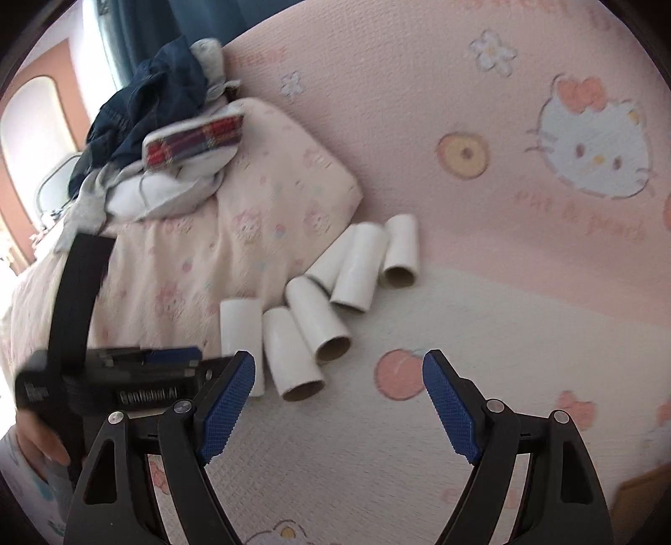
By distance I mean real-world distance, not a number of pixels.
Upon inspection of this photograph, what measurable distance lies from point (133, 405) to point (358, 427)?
19.2cm

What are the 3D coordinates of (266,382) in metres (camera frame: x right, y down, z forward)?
(-0.074, 0.109, 0.262)

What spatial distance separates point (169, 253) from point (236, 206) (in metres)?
0.098

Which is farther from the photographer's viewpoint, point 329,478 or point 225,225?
point 225,225

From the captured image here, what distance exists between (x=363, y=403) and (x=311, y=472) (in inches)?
3.38

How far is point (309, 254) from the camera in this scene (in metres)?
0.311

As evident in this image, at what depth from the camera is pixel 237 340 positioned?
0.248 metres

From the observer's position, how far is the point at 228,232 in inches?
10.84

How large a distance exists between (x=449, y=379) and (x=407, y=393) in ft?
0.544

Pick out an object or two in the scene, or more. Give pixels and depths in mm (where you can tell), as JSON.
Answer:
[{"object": "pillow", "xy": [252, 218], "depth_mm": 280}, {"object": "brown cardboard box", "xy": [645, 494]}]

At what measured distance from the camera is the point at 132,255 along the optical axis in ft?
0.761

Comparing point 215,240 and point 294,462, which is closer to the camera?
point 294,462

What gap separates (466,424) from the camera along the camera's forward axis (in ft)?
0.210

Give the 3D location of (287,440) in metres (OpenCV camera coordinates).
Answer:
(-0.045, 0.154, 0.215)

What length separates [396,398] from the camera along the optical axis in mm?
229

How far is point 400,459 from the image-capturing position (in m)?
0.186

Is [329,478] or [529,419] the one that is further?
[329,478]

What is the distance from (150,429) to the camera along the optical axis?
5.9 centimetres
